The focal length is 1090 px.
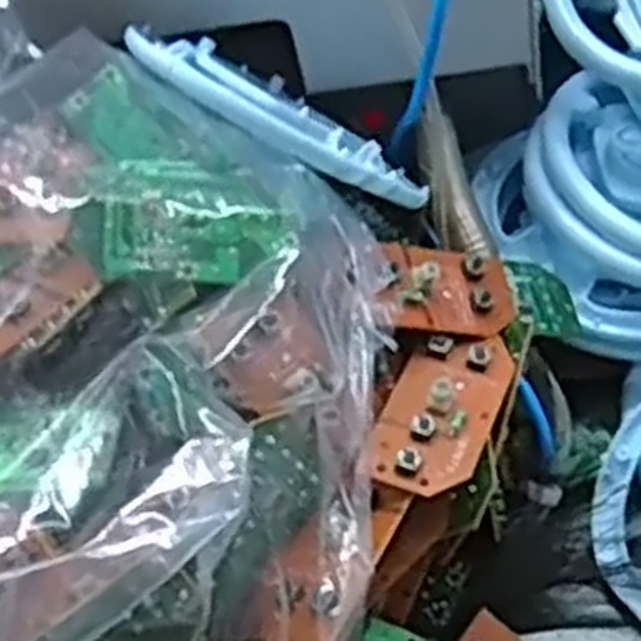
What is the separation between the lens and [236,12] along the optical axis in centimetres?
36.2

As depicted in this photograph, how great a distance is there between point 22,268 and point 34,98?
6.7 centimetres

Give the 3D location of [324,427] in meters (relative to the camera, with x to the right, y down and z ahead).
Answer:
(0.001, 0.028, 0.294)

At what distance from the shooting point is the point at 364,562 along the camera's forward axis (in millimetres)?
280

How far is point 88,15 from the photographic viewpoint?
366mm

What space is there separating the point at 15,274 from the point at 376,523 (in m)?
0.117

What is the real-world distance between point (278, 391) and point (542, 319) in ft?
0.329

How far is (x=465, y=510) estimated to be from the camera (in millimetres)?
301

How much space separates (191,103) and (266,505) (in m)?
0.113

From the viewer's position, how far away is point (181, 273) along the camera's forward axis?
0.291 m

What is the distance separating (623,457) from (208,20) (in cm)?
20.0

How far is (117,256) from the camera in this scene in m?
0.288

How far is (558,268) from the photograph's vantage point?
377 millimetres

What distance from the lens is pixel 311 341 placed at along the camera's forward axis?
0.300 metres

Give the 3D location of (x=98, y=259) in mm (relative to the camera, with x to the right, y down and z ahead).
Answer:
(-56, -16, 287)

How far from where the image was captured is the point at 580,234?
0.363m

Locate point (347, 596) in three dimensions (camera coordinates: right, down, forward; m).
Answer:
(0.007, 0.067, 0.275)
